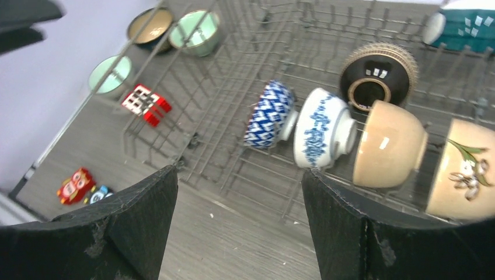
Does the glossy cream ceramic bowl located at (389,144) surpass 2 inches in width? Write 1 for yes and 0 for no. 1
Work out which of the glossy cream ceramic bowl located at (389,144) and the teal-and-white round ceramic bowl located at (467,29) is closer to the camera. glossy cream ceramic bowl
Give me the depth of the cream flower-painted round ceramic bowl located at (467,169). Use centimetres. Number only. 24.5
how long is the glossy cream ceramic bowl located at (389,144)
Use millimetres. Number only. 98
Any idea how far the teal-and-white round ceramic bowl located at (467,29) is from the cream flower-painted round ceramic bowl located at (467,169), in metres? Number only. 0.214
